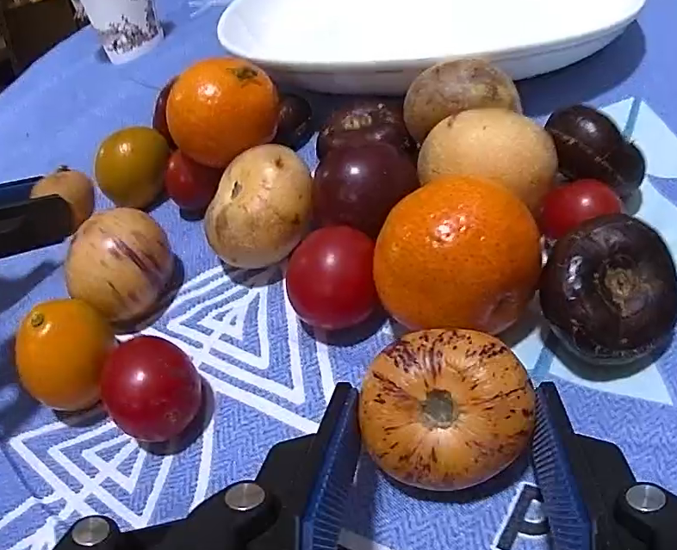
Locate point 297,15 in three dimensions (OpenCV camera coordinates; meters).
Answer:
(-0.036, -0.182, 0.344)

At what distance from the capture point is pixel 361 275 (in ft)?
0.51

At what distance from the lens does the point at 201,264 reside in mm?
208

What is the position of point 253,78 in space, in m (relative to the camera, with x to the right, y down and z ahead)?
(-0.035, -0.074, 0.193)

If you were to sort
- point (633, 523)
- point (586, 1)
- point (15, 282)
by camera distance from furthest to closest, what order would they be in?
point (586, 1) > point (15, 282) > point (633, 523)

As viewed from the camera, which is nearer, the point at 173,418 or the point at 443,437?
the point at 443,437

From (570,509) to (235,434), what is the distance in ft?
0.34

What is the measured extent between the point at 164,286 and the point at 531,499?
0.15 m

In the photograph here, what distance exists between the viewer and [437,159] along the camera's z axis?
0.540 ft

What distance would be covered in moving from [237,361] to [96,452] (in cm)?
6.0

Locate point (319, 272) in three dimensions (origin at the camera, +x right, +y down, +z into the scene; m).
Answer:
(-0.005, -0.001, 0.155)

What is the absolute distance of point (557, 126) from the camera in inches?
6.47

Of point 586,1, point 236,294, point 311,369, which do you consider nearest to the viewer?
point 311,369

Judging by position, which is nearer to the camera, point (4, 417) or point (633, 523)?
point (633, 523)

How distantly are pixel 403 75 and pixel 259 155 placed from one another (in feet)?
0.23

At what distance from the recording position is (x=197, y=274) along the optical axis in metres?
0.20

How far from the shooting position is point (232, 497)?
0.08 m

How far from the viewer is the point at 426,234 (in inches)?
5.19

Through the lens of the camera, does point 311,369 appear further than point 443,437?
Yes

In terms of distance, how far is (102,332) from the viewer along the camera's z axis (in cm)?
16.7

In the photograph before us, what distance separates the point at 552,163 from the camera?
15.7 cm

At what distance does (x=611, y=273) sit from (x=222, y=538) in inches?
4.49

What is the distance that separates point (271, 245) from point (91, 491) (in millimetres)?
103
